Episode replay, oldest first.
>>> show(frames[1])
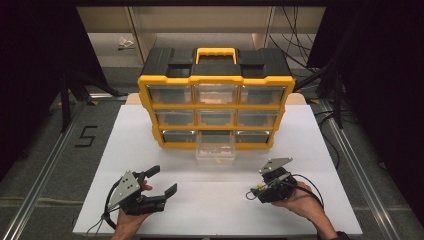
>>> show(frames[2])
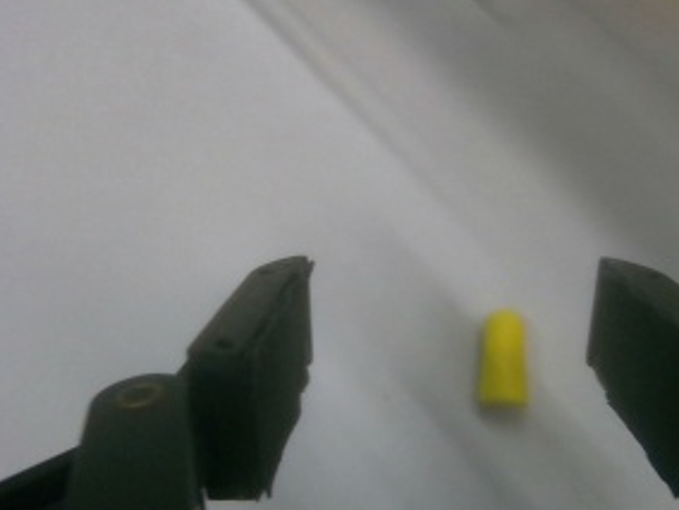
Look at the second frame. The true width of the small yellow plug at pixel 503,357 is 13 millimeters.
